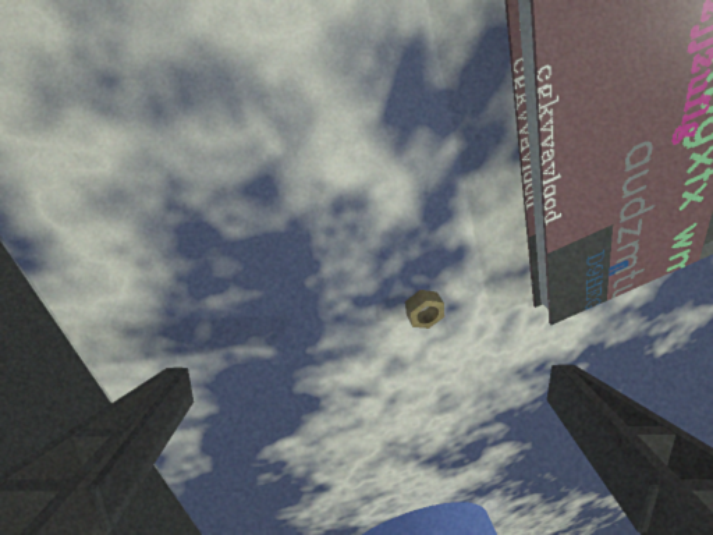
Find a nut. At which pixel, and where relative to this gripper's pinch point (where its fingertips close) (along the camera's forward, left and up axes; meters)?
(426, 314), offset (0.024, -0.017, 0.013)

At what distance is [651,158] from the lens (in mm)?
91

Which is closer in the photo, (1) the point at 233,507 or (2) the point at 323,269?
(2) the point at 323,269

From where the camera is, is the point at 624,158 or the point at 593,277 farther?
the point at 593,277

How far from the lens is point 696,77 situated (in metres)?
0.082

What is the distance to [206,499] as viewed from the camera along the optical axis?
0.147 metres

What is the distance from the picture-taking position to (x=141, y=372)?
0.341 ft

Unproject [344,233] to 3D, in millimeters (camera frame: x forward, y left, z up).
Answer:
(94, 3, 8)

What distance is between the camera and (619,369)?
0.165 meters

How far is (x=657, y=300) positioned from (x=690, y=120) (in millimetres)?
78

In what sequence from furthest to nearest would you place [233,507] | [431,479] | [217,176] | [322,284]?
[431,479]
[233,507]
[322,284]
[217,176]

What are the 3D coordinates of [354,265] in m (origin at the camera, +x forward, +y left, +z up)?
(0.100, 0.001, 0.001)

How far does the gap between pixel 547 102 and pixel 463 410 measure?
0.116 meters

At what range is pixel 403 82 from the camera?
0.077m

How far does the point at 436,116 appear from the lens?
83mm

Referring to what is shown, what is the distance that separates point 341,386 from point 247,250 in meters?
0.059

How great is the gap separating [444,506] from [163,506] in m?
1.496

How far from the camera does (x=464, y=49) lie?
0.076 meters
